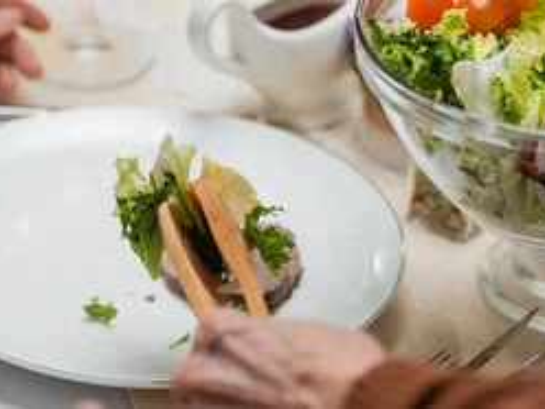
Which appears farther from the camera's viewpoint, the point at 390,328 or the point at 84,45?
the point at 84,45

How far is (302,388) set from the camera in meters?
0.69

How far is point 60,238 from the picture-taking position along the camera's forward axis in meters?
1.02

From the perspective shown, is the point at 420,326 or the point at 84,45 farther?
the point at 84,45

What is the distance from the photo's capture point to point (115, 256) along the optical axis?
1.01 metres

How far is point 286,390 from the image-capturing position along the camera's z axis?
69 cm

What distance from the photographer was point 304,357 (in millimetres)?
703

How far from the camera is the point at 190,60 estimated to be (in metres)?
1.30

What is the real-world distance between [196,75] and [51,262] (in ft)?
1.07

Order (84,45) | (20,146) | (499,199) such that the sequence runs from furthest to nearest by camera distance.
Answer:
1. (84,45)
2. (20,146)
3. (499,199)

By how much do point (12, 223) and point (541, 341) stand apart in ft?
1.19

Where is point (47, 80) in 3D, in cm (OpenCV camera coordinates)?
(-19, -10, 125)

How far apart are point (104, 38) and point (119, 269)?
381mm

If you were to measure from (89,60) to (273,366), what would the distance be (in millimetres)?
642

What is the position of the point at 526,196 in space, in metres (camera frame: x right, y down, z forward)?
(0.15, 0.00, 0.90)

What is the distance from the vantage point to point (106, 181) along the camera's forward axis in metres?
1.09

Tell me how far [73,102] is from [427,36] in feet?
1.24

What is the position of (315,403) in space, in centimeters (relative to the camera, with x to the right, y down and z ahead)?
(2, 9, 68)

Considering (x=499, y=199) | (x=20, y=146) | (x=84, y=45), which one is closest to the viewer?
(x=499, y=199)

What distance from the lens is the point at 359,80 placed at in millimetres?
1208

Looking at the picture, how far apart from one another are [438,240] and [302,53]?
185 mm

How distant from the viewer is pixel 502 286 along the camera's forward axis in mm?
1018

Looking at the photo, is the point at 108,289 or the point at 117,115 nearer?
the point at 108,289
